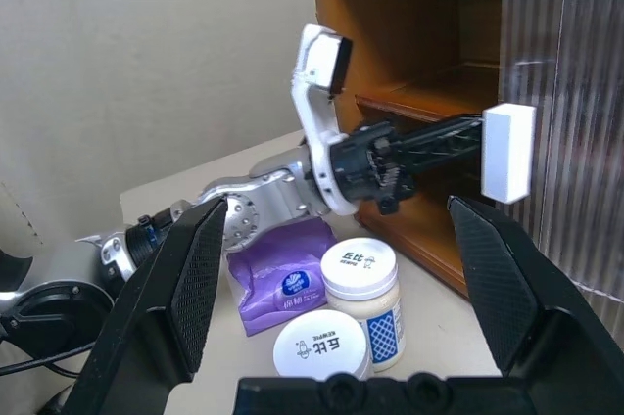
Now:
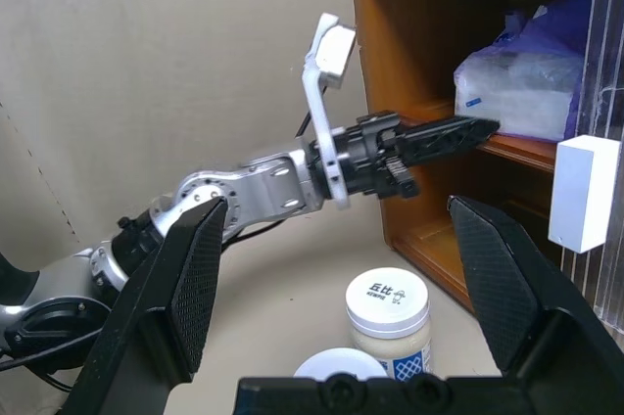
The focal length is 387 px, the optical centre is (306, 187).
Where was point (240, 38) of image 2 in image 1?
[199, 27]
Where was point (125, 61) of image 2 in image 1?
[80, 52]
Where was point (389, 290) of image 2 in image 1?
[360, 257]
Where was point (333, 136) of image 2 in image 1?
moved
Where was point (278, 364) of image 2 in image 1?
[261, 337]
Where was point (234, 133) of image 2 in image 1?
[198, 123]
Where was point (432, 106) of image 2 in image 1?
[391, 87]
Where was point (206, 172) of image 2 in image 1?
moved
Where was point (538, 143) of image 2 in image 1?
hidden
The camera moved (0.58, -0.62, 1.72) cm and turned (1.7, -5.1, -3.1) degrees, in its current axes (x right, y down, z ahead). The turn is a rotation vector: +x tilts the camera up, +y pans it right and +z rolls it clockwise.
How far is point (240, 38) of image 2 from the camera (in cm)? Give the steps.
Same point in image 1: (199, 27)
Lens distortion: small
Without the rotation = (199, 27) rotated by (-1.7, 5.1, 3.1) degrees = (244, 39)
Shift in x = 244 - 240 = 4 px, too small to triangulate
Depth ≈ 78.1 cm
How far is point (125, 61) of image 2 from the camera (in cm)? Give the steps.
Same point in image 1: (80, 52)
Lens distortion: small
Without the rotation = (80, 52) rotated by (-1.7, 5.1, 3.1) degrees = (133, 60)
Shift in x = 133 - 125 = 8 px, too small to triangulate
Depth ≈ 74.0 cm
